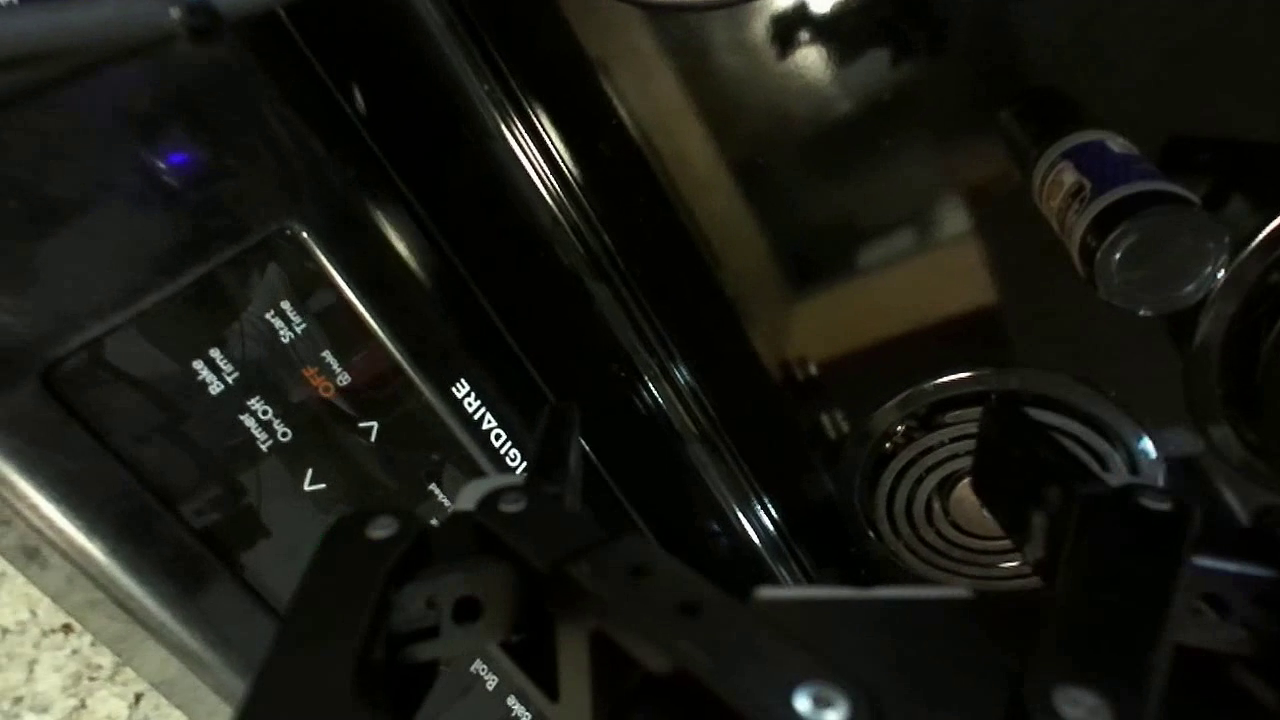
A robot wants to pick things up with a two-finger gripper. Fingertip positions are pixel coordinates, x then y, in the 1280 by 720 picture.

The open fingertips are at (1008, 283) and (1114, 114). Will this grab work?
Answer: No

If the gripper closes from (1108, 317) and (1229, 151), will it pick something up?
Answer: Yes

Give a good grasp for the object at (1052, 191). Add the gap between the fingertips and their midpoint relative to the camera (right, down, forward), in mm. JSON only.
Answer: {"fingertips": [[1054, 283], [1219, 175]], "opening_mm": 66, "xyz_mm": [194, -52, 292]}

